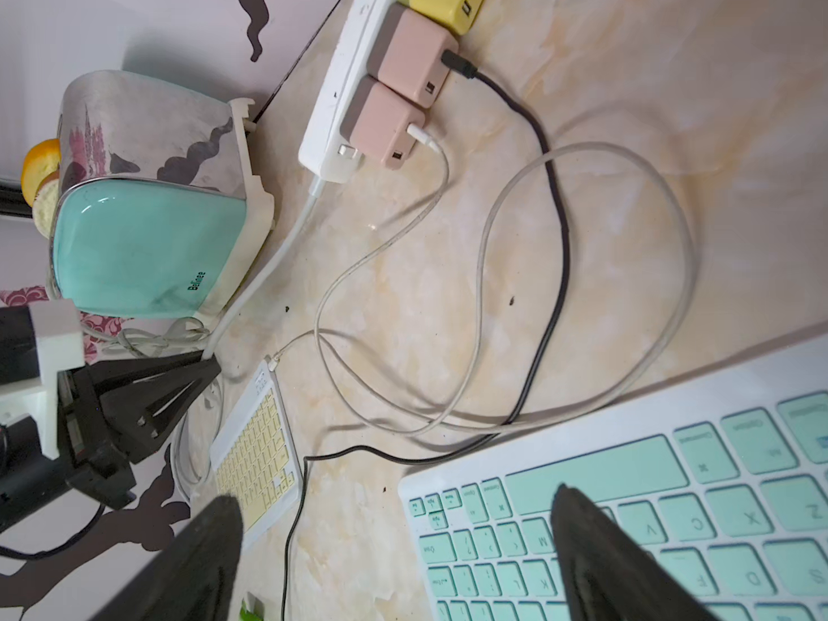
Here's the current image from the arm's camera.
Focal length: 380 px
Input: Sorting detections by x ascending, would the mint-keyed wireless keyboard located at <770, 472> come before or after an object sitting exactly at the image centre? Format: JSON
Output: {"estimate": "after"}
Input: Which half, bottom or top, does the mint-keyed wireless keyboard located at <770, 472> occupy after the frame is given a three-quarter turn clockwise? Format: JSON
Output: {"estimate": "top"}
